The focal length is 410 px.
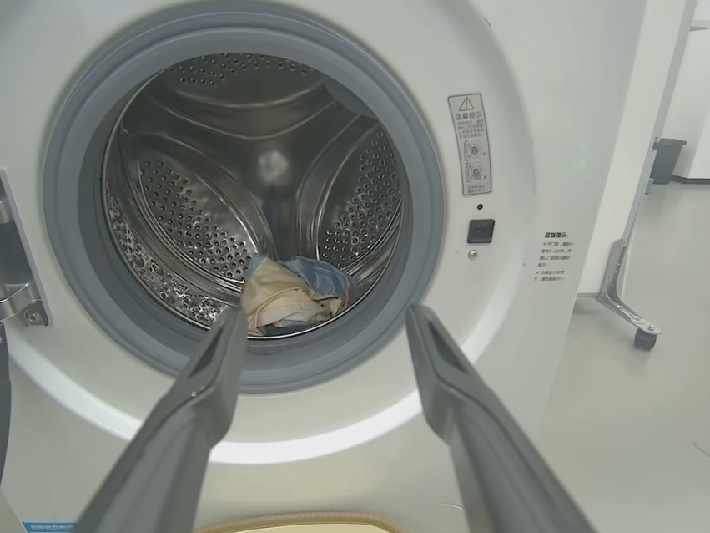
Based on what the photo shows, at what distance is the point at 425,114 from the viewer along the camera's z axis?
30.7 cm

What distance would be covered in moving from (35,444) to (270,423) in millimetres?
229

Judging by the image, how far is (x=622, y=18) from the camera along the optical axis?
29.0cm

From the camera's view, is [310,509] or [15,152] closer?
[15,152]

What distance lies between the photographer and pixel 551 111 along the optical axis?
11.72 inches

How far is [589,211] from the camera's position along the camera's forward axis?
32.5 centimetres

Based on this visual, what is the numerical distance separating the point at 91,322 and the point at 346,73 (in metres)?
0.301

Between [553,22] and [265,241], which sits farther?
[265,241]

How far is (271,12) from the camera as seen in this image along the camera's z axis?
27.8 cm

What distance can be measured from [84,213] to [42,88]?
9.8 cm

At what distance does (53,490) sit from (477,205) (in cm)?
50.3

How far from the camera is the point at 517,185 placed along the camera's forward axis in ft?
1.043

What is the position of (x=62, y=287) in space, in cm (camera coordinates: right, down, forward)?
(-25.4, 1.8, 32.9)

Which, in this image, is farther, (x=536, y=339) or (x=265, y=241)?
(x=265, y=241)

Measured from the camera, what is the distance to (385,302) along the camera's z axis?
356 mm

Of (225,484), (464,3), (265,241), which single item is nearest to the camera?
(464,3)

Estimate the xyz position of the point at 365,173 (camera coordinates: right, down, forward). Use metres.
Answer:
(0.017, -0.151, 0.672)

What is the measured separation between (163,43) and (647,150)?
1094mm

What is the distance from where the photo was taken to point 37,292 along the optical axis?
0.322 m

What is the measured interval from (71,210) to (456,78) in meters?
0.311

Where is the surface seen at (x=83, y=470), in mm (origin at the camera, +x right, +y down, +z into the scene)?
(-275, 207, 379)

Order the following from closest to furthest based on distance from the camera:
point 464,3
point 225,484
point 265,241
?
point 464,3
point 225,484
point 265,241

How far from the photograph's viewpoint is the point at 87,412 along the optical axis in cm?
35.1
